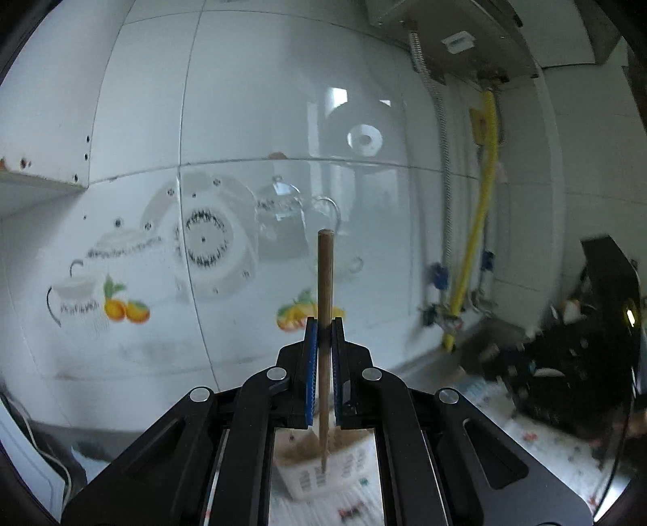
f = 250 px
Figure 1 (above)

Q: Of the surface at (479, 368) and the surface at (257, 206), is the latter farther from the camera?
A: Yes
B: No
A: A
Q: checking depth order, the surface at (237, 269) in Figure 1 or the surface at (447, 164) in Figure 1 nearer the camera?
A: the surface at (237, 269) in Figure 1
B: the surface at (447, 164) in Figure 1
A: A
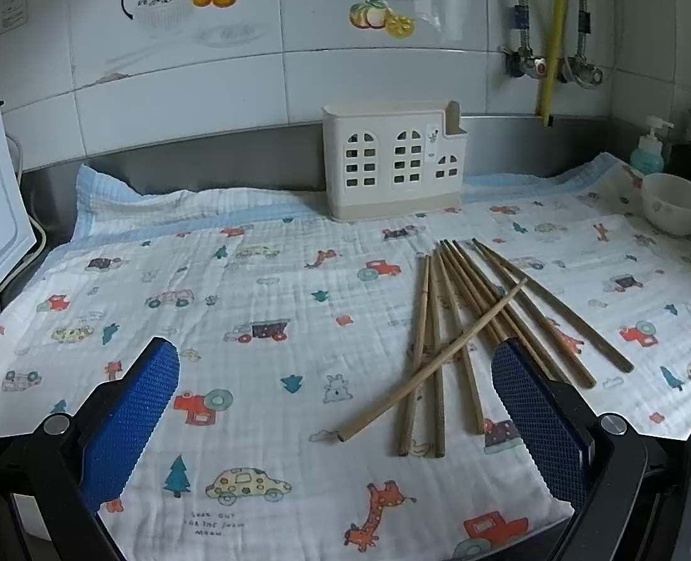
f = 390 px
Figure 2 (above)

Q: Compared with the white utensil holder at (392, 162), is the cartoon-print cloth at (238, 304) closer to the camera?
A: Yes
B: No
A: A
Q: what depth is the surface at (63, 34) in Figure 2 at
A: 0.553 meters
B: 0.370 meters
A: B
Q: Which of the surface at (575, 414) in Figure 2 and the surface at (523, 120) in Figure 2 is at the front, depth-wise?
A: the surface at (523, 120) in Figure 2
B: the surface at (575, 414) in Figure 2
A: B
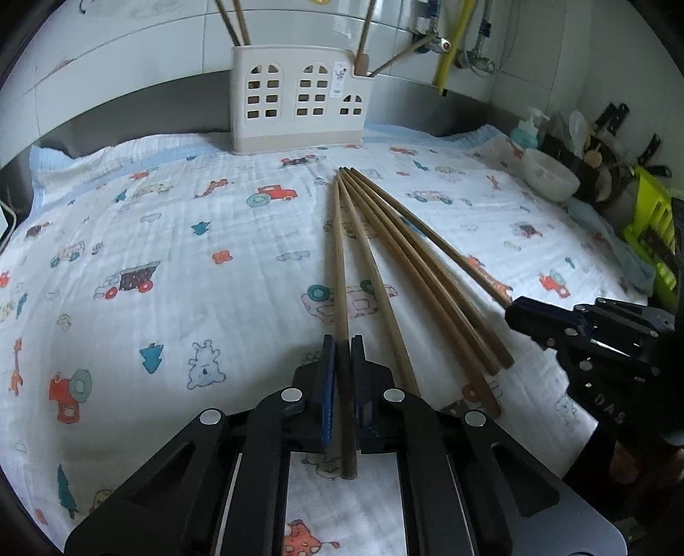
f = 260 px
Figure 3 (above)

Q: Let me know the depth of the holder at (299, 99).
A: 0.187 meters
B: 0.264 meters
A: B
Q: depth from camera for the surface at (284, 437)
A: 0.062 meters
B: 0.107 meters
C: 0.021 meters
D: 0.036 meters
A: A
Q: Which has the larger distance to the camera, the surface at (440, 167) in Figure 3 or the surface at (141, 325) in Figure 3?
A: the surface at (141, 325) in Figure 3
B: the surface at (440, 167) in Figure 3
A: B
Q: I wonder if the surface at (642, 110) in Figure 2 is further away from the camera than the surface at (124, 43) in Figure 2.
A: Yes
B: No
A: A
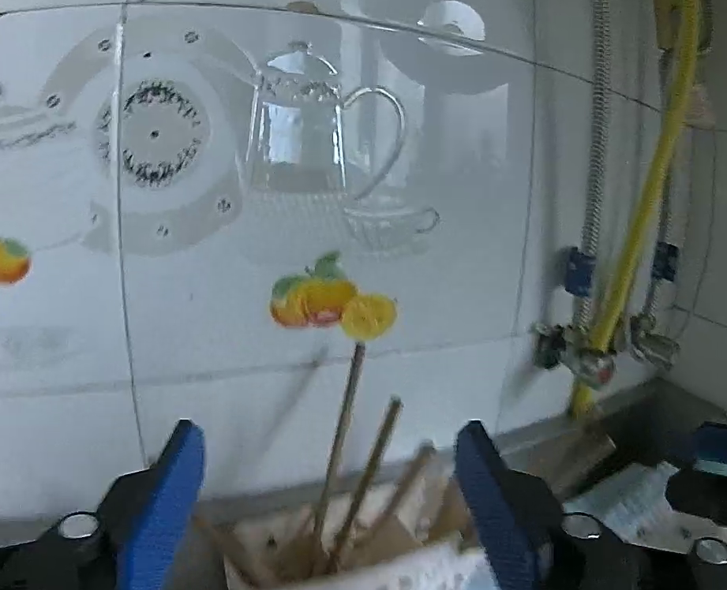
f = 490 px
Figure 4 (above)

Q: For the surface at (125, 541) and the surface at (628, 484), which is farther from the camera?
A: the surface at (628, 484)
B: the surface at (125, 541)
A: A
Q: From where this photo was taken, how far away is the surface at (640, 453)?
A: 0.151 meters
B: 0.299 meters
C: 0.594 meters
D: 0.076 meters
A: C
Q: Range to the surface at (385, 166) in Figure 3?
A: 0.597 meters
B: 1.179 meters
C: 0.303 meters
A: C
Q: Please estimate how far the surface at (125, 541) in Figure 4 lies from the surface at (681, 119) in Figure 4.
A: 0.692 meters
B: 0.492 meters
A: B
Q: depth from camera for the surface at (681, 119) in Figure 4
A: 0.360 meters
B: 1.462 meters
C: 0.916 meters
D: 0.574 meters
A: A
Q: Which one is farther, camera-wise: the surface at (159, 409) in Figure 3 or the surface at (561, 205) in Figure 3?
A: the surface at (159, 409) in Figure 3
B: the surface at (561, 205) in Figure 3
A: B
